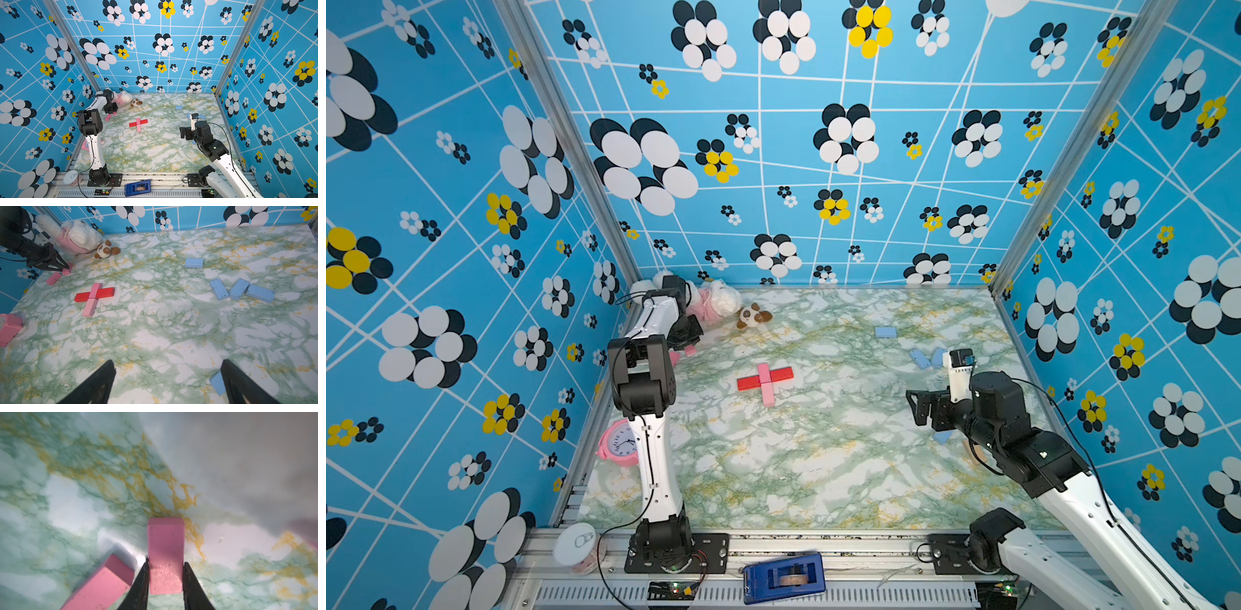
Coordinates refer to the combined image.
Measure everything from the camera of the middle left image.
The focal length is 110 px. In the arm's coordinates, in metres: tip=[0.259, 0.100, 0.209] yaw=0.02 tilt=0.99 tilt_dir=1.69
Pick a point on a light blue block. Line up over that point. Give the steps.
Light blue block: at (217, 382)
Going straight down, the gripper lands at: (178, 369)
Gap right in the picture ~ 0.081 m
Gap up in the picture ~ -0.024 m
Picture right, in the arm's axes = (cos(yaw), sin(yaw)) = (cos(0.02), sin(0.02)) = (1.000, 0.020)
Picture up, in the arm's axes = (-sin(yaw), cos(yaw)) = (-0.020, 1.000)
Move = gap right * picture right + gap up * picture up = 0.081 * (1.000, 0.020) + (-0.024) * (-0.020, 1.000) = (0.081, -0.022) m
New position = tip + move = (0.259, 0.100) + (0.081, -0.022) = (0.340, 0.078) m
Length of the move = sqrt(0.081**2 + (-0.022)**2) = 0.084 m
Lined up already (within 0.02 m)? 0.084 >= 0.02, so no
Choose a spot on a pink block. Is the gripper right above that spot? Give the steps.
Pink block: at (95, 290)
Going straight down, the gripper lands at: (178, 369)
Gap right in the picture ~ -0.292 m
Gap up in the picture ~ 0.235 m
Picture right, in the arm's axes = (cos(yaw), sin(yaw)) = (cos(0.02), sin(0.02)) = (1.000, 0.020)
Picture up, in the arm's axes = (-sin(yaw), cos(yaw)) = (-0.020, 1.000)
Move = gap right * picture right + gap up * picture up = -0.292 * (1.000, 0.020) + 0.235 * (-0.020, 1.000) = (-0.297, 0.229) m
New position = tip + move = (0.259, 0.100) + (-0.297, 0.229) = (-0.038, 0.329) m
Length of the move = sqrt((-0.297)**2 + 0.229**2) = 0.375 m
Lined up (within 0.02 m)? 0.375 >= 0.02, so no
